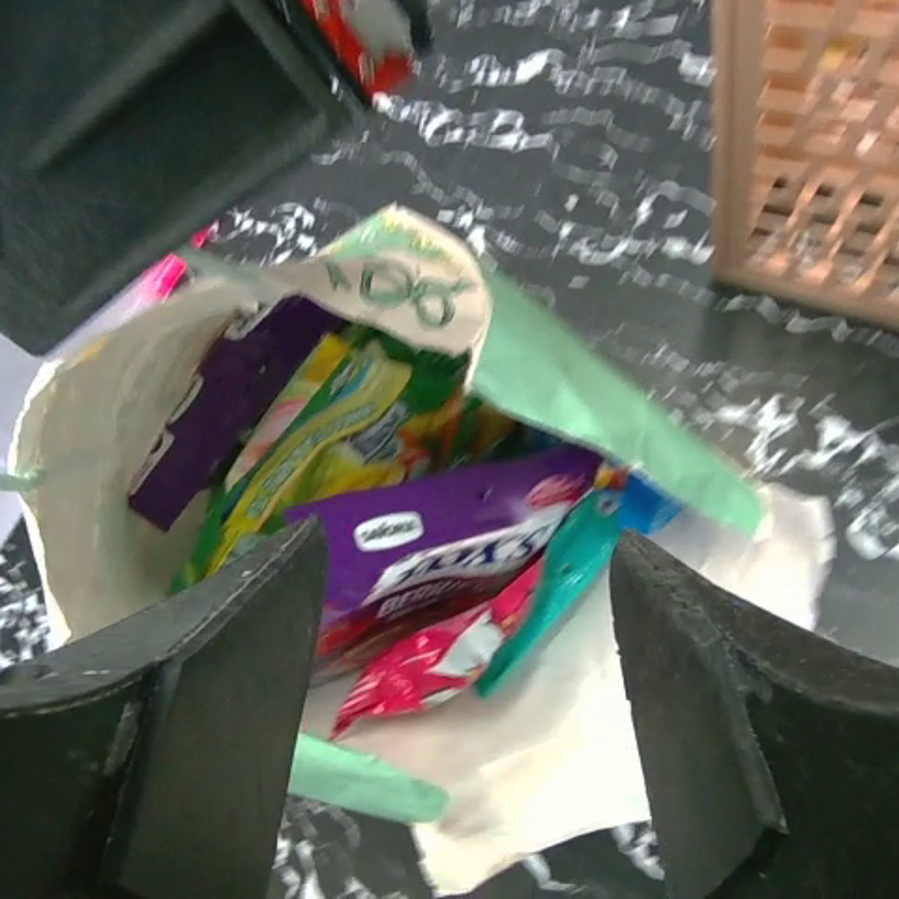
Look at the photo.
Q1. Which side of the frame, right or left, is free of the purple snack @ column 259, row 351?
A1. right

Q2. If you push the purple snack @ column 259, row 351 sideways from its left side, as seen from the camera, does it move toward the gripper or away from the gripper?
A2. toward the gripper

